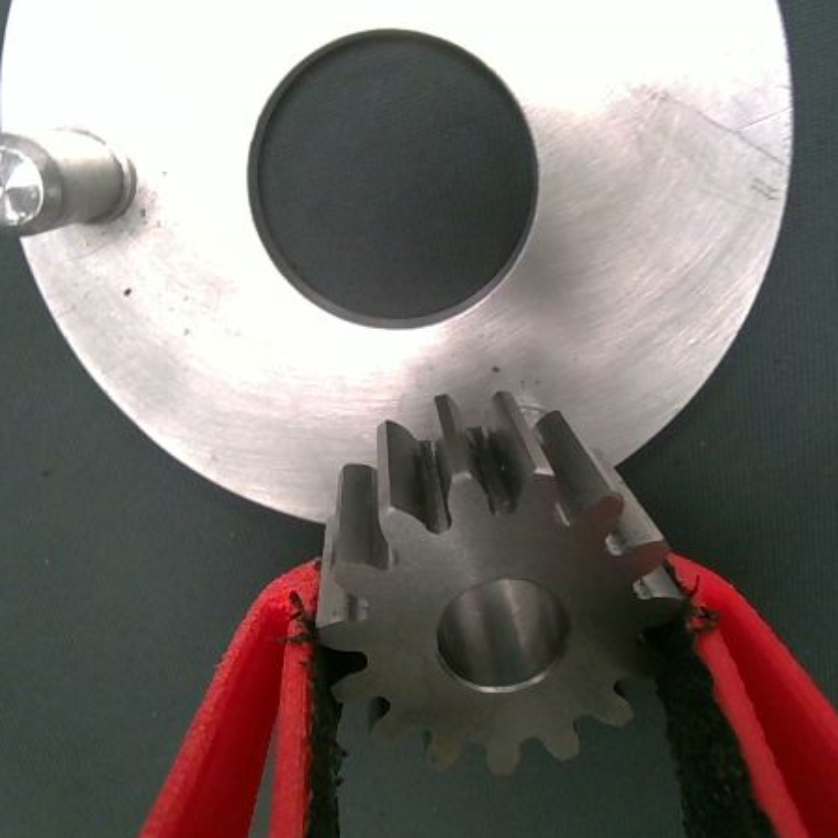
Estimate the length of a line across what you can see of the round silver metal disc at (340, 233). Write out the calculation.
Real size: about 12.9 cm
Endpoints: (53, 233), (775, 233)
Size in the image = 775 - 53 = 722 px
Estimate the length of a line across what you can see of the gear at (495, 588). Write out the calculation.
Real size: about 4.1 cm
Endpoints: (336, 514), (653, 661)
Size in the image = sqrt((653 - 336)^2 + (661 - 514)^2) = 349 px
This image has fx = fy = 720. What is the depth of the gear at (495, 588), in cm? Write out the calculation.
Distance = focal length * real size / size in the image = 720 * 4.1 / 349 = 8.5 cm
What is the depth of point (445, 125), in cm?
12.7
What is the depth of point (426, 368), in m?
0.136
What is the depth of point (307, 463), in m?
0.143
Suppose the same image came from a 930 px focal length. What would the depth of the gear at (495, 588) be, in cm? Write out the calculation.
Distance = focal length * real size / size in the image = 930 * 4.1 / 349 = 10.9 cm
